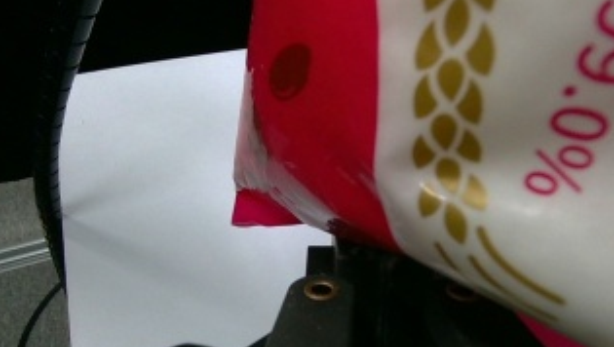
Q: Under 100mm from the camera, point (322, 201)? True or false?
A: True.
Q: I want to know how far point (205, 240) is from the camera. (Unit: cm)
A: 23
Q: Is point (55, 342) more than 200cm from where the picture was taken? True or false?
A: False.
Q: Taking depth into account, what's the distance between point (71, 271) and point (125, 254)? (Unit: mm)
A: 26
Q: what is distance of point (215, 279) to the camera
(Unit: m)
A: 0.21
